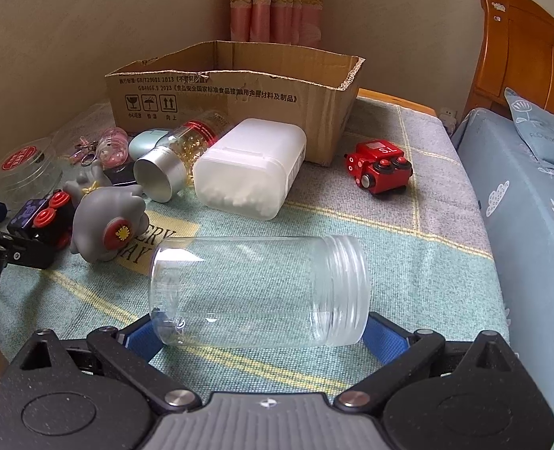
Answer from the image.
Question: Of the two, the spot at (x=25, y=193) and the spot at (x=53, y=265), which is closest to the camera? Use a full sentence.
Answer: Between the spot at (x=25, y=193) and the spot at (x=53, y=265), the one more in the foreground is the spot at (x=53, y=265).

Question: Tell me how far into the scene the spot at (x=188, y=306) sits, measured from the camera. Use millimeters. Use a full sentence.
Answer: The z-distance from the camera to the spot at (x=188, y=306) is 106mm.

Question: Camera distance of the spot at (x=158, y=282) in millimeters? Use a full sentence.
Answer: The spot at (x=158, y=282) appears at a camera distance of 107mm.

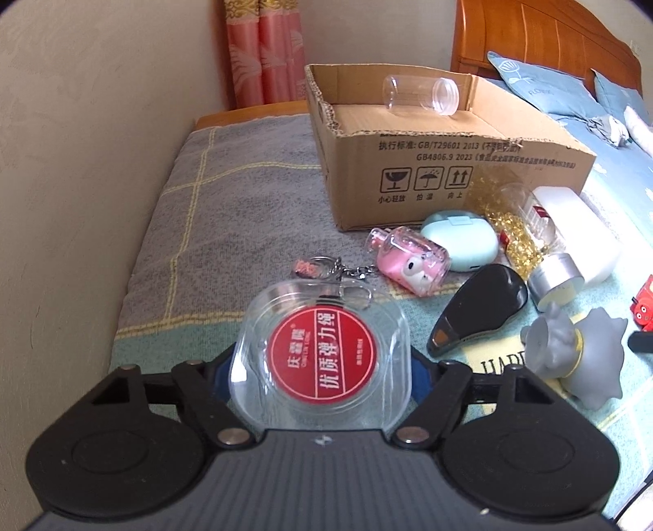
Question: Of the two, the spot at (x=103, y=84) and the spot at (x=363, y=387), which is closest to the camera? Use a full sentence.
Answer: Between the spot at (x=103, y=84) and the spot at (x=363, y=387), the one more in the foreground is the spot at (x=363, y=387).

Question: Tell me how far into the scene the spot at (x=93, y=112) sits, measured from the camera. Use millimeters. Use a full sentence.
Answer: The z-distance from the camera to the spot at (x=93, y=112) is 148mm.

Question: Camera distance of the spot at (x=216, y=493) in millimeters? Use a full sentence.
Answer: The spot at (x=216, y=493) appears at a camera distance of 42mm.

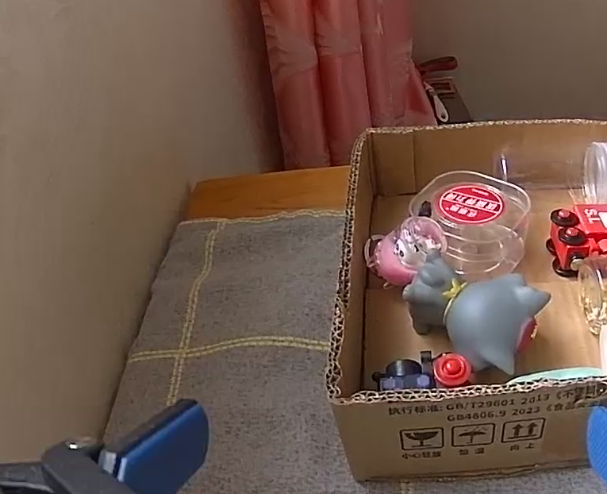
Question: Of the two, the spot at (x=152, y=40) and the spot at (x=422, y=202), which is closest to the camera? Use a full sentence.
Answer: Between the spot at (x=152, y=40) and the spot at (x=422, y=202), the one more in the foreground is the spot at (x=422, y=202).

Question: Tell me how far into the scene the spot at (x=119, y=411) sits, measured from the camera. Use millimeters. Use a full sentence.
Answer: The z-distance from the camera to the spot at (x=119, y=411) is 363mm.

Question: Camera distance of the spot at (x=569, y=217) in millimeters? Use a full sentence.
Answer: The spot at (x=569, y=217) appears at a camera distance of 367mm.

